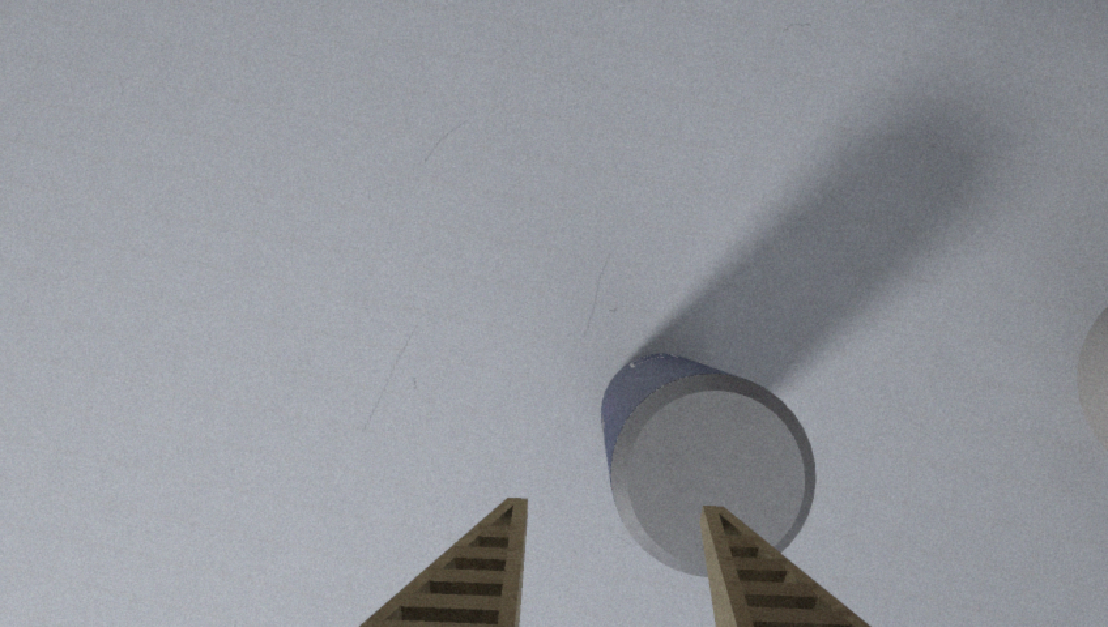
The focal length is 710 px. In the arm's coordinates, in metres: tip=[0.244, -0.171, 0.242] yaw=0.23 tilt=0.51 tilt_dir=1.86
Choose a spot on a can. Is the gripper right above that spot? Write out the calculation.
Can: pixel (702, 457)
Where the gripper would land: (597, 397)
Offset right in the image ≈ 0.025 m
Offset up in the image ≈ -0.001 m
Image right, in the arm's axes = (cos(yaw), sin(yaw)) = (cos(0.23), sin(0.23)) = (0.974, 0.228)
Image up, in the arm's axes = (-sin(yaw), cos(yaw)) = (-0.228, 0.974)
Move = offset right · image right + offset up · image up = 0.025 · (0.974, 0.228) + (-0.001) · (-0.228, 0.974) = (0.025, 0.005) m
Target = tip + move = (0.244, -0.171) + (0.025, 0.005) = (0.269, -0.166) m
Distance to move = √(0.025² + 0.005²) = 0.025 m
Lined up (within 0.02 m)? 0.025 ≥ 0.02, so no
